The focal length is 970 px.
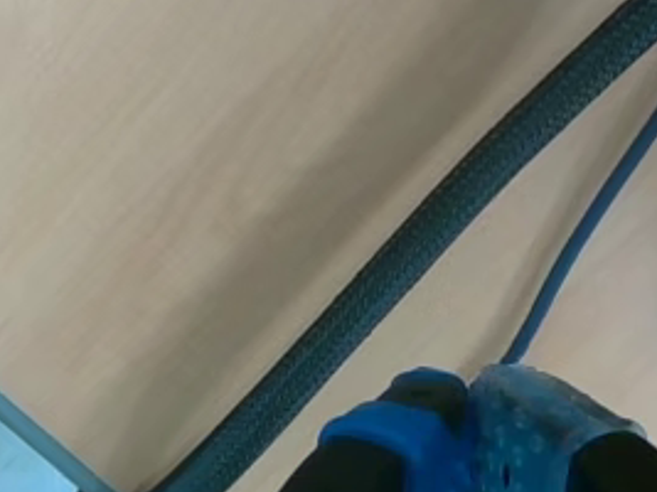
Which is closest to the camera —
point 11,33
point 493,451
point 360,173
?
point 493,451

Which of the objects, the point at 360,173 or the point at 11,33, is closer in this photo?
the point at 11,33

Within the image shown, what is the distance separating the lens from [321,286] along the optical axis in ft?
0.987

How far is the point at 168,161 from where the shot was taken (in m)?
0.286

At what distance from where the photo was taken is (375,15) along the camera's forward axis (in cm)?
28.7

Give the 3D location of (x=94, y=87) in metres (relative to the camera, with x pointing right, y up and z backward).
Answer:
(-0.064, 0.043, -0.279)

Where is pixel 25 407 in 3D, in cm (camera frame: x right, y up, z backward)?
(-9.1, -4.9, -29.3)

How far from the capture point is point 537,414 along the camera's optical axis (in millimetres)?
112

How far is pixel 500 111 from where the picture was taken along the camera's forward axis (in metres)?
0.299

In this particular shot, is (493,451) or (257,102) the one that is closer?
(493,451)

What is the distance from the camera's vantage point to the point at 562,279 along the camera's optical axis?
12.20 inches

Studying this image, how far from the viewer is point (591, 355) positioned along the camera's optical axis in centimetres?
32.1

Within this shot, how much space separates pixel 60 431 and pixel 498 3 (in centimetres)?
18.3

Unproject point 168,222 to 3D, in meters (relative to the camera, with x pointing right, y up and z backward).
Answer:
(-0.046, 0.006, -0.289)

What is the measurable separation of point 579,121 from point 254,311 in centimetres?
11.6

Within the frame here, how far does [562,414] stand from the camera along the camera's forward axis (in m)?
0.110

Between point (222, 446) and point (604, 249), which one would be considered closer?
point (222, 446)

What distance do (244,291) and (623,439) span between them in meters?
0.203

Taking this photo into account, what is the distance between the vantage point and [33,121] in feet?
0.911

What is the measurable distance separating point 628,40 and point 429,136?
6.4 cm

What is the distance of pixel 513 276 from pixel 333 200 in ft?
0.211

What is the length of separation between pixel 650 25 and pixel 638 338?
0.109m

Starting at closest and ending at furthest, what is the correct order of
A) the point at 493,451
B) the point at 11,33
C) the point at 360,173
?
the point at 493,451, the point at 11,33, the point at 360,173
